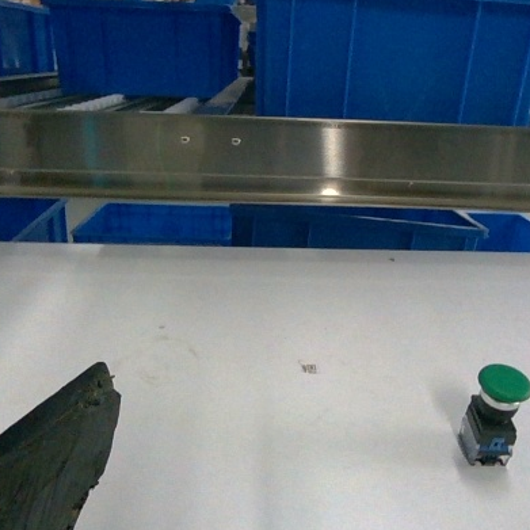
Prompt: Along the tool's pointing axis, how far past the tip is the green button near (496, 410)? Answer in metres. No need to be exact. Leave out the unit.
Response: 0.20

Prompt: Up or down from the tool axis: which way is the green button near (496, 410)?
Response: down

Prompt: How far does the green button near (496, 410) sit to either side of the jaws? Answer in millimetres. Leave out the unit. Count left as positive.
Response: -132

